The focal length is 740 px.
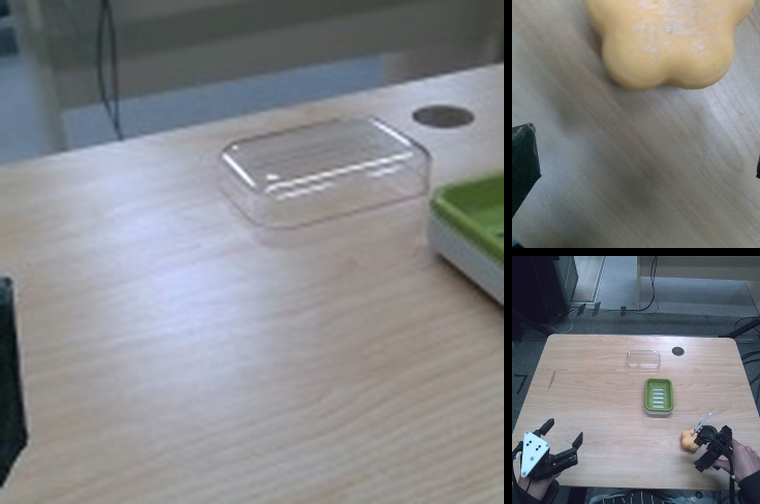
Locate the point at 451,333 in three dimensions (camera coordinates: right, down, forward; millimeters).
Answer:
(99, 41, 367)

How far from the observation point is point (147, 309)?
40.3cm

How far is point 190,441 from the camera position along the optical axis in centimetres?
31.6

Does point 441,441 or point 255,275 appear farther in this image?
point 255,275

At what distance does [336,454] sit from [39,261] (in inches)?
9.44

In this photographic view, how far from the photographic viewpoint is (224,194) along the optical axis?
0.52 m

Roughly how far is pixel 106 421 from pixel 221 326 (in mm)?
84

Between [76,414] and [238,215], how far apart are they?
0.647 ft

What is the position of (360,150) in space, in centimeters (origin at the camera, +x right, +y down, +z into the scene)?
(7.5, -6.9, 51.8)

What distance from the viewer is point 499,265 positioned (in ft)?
1.19

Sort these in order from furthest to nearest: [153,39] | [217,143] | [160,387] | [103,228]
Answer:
1. [153,39]
2. [217,143]
3. [103,228]
4. [160,387]

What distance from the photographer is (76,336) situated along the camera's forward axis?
0.39 meters

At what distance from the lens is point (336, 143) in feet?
1.75

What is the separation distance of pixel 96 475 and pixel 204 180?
0.28m

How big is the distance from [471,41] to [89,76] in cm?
83.4

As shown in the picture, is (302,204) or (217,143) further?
(217,143)

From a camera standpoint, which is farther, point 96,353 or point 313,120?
point 313,120

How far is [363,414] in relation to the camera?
0.32m

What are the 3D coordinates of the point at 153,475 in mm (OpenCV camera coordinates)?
(-41, 94, 301)

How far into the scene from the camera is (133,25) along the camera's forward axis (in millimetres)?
1442

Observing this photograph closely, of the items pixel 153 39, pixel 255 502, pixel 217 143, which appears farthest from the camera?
pixel 153 39

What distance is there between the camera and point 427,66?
1661 millimetres

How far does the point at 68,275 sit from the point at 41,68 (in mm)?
1110
